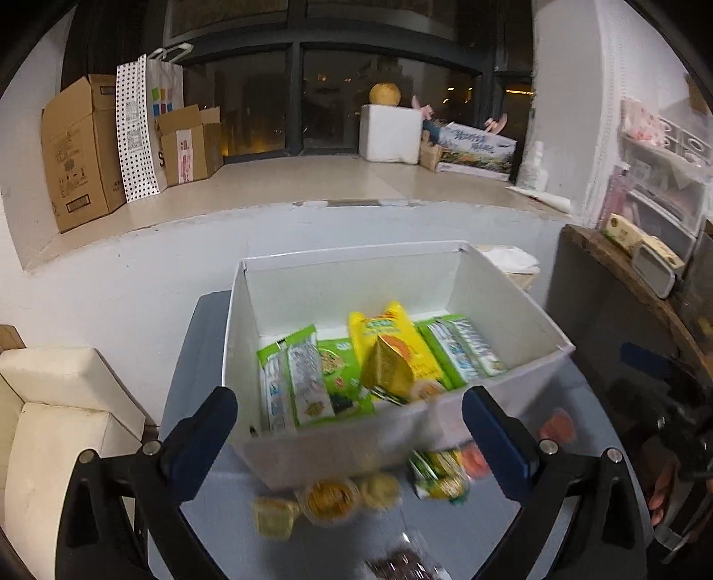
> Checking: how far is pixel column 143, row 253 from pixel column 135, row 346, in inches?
about 10.1 in
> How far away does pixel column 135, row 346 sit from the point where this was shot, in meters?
about 0.489 m
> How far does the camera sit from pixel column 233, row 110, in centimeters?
about 66.9 cm
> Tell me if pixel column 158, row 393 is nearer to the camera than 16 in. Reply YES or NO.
NO
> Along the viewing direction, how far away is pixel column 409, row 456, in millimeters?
about 214 mm
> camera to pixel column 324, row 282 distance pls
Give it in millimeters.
about 323 mm
